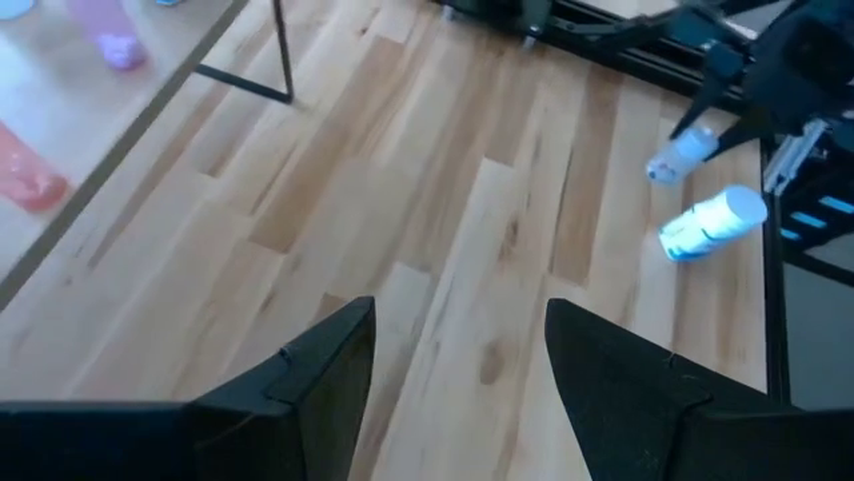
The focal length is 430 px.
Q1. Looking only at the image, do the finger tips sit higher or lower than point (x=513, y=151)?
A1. Lower.

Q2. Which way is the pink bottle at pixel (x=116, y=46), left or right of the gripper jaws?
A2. Left.

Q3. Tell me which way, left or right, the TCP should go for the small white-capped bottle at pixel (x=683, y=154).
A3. Right.

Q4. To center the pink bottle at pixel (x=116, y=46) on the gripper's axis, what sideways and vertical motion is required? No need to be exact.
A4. 19 cm left, then 8 cm up.

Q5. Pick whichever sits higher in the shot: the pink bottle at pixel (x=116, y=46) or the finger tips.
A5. The pink bottle at pixel (x=116, y=46).

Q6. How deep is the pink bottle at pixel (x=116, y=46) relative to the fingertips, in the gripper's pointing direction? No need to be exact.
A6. 17 cm.

